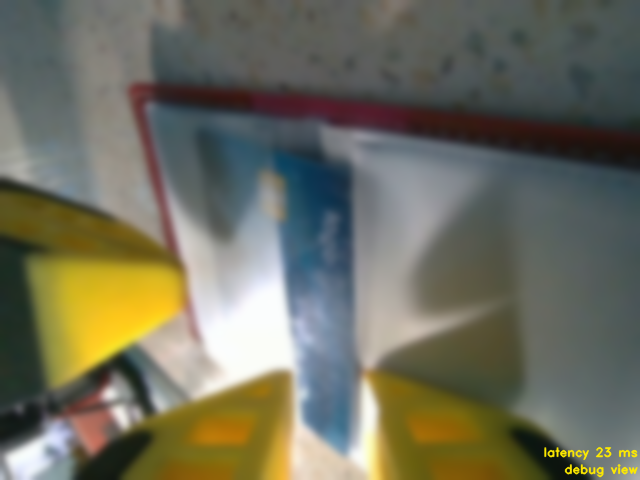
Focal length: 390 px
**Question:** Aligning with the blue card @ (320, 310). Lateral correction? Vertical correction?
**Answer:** Left: 0.2 centimetres and up: 1.6 centimetres.

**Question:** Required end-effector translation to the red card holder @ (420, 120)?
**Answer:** Right: 1.5 centimetres, up: 6.2 centimetres and back: 0.0 centimetres.

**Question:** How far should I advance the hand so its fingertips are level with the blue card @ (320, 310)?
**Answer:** ~1.0 centimetres.

